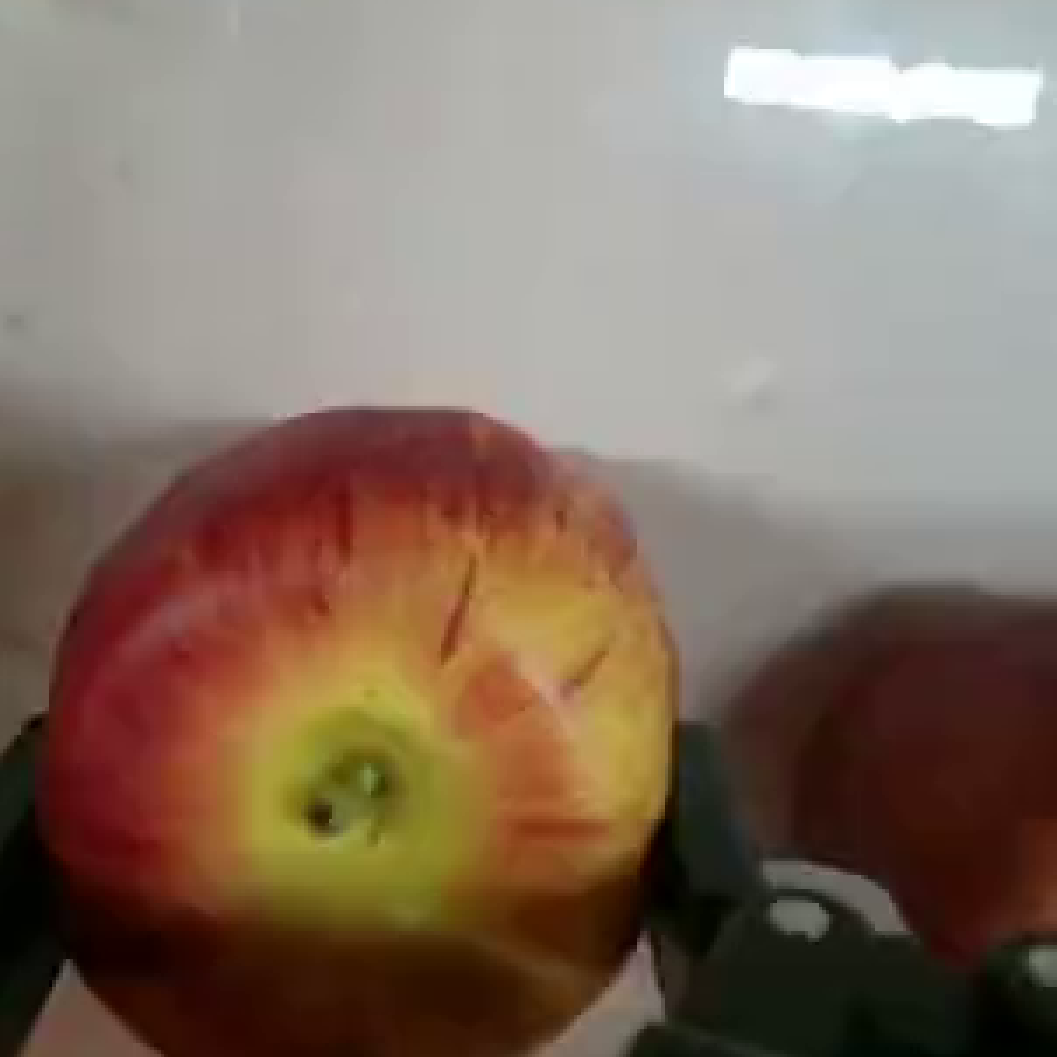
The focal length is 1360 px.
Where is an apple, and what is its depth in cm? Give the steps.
Location: (358, 733)
Opposite edges: (43, 757), (670, 757)
Size in pixels = 670 - 43 = 627 px
Actual size ≈ 5.7 cm
Distance from the camera = focal length * actual size / size in pixels = 1360 * 5.7 / 627 = 12.4 cm
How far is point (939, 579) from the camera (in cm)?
20.7
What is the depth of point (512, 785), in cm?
11.9
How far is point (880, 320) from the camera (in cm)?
20.5
